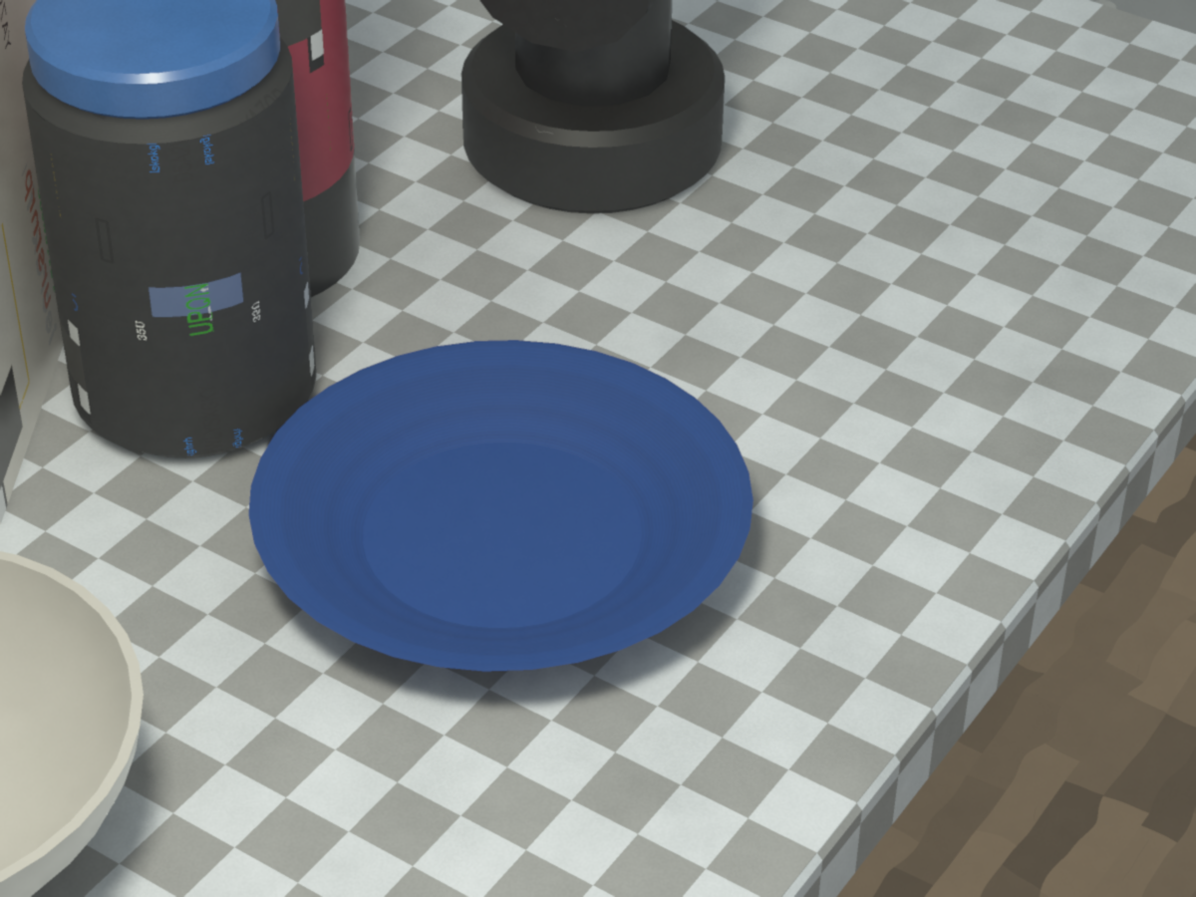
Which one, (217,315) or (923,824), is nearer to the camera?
(217,315)

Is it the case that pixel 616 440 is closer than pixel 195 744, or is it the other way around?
pixel 195 744

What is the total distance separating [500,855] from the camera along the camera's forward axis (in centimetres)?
68.5

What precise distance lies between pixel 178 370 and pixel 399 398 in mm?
73

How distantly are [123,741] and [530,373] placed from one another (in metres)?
0.217

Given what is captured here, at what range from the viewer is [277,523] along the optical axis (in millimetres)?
761

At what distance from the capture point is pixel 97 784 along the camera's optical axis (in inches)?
26.68

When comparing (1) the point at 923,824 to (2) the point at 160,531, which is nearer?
(2) the point at 160,531

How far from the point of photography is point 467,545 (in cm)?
77.4

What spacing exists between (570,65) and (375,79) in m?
0.117

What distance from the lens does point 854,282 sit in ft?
2.907

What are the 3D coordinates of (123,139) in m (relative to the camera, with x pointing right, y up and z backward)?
(-0.136, 0.088, -0.727)

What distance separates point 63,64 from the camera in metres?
0.723

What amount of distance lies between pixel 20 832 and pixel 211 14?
0.792ft

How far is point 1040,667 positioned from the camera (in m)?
2.075

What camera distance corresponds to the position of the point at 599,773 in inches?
27.86

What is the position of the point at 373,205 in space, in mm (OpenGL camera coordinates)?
(-81, 88, -919)
